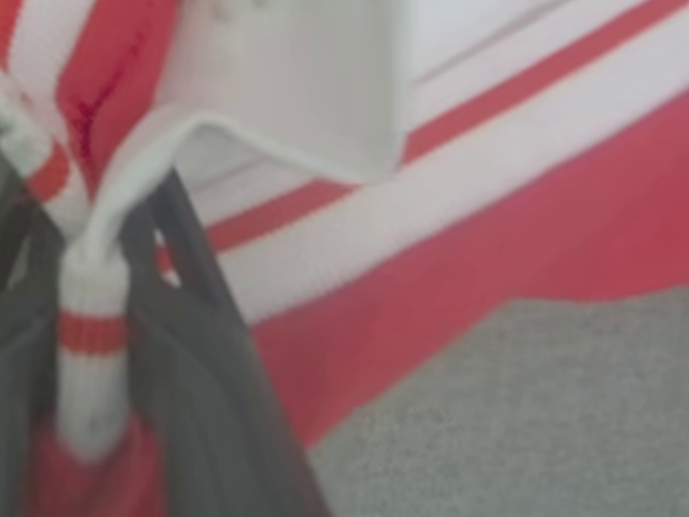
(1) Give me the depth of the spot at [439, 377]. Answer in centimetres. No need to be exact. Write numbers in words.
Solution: sixteen centimetres
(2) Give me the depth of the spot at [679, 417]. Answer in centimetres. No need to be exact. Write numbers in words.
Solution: twenty centimetres
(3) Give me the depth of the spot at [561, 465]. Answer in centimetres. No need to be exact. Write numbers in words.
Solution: eighteen centimetres
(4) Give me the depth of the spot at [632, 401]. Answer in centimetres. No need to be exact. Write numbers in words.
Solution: nineteen centimetres
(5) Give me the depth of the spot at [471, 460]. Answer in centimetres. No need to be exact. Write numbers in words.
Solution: seventeen centimetres
